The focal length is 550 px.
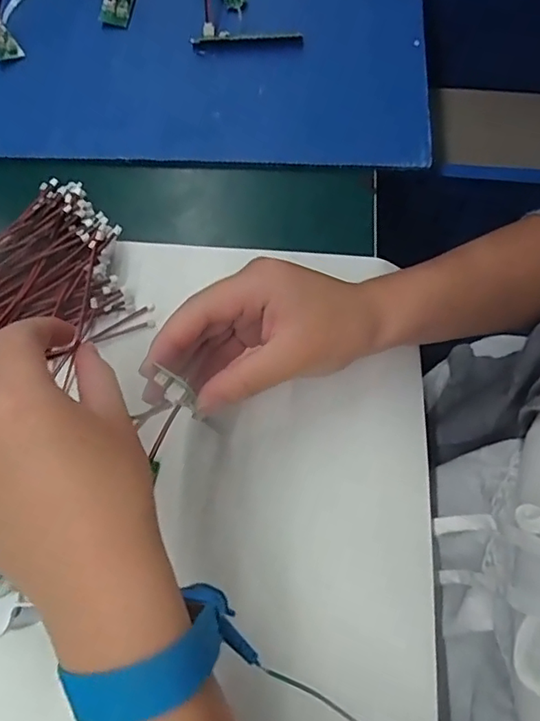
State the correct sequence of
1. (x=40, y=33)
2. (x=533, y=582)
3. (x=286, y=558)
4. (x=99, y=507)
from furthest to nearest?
(x=40, y=33)
(x=286, y=558)
(x=533, y=582)
(x=99, y=507)

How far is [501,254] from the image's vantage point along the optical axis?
0.32 meters

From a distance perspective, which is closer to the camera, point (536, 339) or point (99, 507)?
point (99, 507)

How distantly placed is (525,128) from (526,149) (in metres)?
0.05

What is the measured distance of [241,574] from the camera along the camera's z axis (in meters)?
0.32

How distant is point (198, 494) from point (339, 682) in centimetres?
12.4

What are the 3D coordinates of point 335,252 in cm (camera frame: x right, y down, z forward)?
(4.4, -7.3, 36.7)

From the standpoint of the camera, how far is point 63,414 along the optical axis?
0.21 m

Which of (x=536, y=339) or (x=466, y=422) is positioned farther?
(x=466, y=422)

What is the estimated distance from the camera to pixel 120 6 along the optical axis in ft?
1.35

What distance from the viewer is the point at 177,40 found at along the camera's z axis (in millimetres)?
405

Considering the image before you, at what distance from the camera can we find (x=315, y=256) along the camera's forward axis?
369mm

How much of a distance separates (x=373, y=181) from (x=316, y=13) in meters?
0.15

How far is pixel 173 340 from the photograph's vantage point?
262 mm

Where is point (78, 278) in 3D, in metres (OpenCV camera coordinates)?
(-0.120, -0.052, 0.339)

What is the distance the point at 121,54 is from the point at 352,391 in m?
0.31

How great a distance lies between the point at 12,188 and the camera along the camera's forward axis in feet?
1.26

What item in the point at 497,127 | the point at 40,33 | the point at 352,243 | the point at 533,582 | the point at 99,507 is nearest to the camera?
the point at 99,507

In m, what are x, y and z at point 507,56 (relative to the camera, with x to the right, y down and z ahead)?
(0.378, -0.486, 0.855)

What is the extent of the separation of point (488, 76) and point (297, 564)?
0.91 metres

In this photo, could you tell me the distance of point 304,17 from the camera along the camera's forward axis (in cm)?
41.5

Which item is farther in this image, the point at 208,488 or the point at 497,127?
the point at 497,127

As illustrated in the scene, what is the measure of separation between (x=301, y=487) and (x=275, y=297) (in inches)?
5.00
